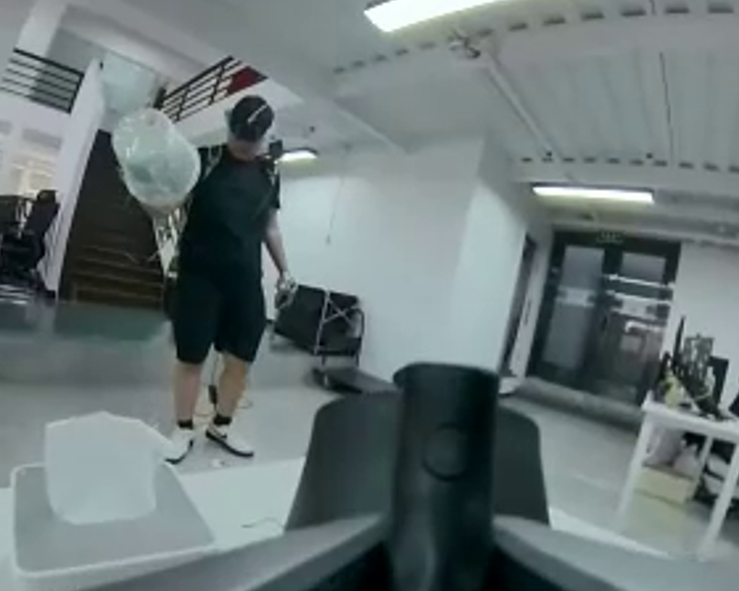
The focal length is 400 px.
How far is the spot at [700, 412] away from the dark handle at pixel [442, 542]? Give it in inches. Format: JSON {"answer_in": 96.7}
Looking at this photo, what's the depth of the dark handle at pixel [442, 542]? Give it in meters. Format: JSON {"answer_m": 0.072}
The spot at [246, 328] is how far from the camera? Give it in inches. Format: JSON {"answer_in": 77.0}
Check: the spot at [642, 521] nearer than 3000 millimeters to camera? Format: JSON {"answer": true}
